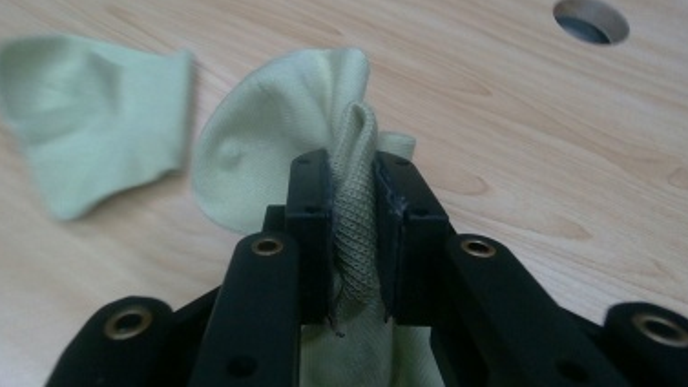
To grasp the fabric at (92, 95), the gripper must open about 8.7 centimeters.
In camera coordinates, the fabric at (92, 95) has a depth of 21.7 centimeters.
